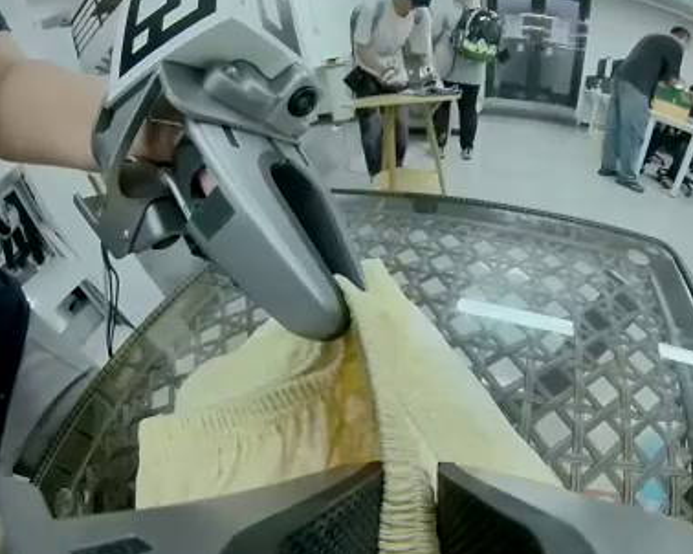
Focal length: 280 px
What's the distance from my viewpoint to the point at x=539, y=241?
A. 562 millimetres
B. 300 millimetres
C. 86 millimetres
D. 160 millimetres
B.

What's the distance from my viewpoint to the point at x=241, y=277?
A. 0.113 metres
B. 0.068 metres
A.

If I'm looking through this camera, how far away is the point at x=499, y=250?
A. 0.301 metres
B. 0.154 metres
A.

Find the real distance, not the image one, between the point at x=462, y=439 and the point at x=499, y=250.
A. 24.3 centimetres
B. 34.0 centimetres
A.

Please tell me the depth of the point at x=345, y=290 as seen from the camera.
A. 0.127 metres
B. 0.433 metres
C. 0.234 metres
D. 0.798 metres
A.

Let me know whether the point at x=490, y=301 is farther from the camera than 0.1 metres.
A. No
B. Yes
B.

